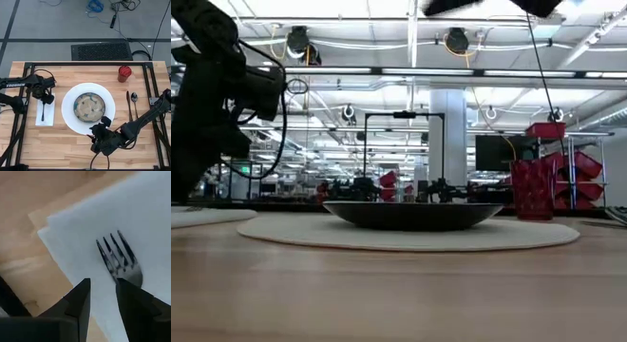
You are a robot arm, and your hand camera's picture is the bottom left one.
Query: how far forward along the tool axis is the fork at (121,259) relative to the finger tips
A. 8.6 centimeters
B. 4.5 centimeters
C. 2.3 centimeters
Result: C
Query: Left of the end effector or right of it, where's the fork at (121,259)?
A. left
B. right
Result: B
